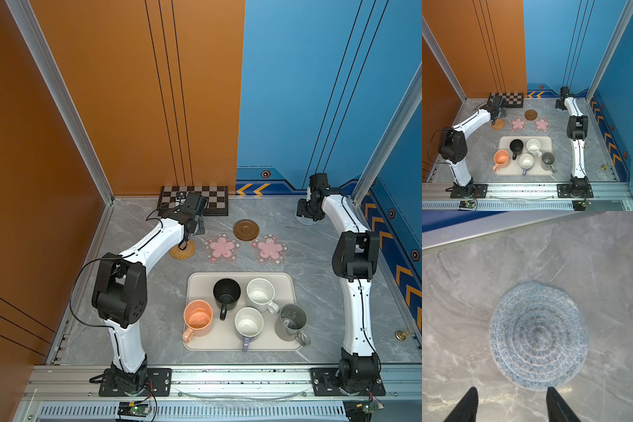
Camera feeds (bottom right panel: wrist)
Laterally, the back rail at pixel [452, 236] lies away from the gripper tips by 8 cm left.
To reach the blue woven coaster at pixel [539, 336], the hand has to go right.
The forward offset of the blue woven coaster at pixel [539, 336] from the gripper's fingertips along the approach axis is 5 cm.
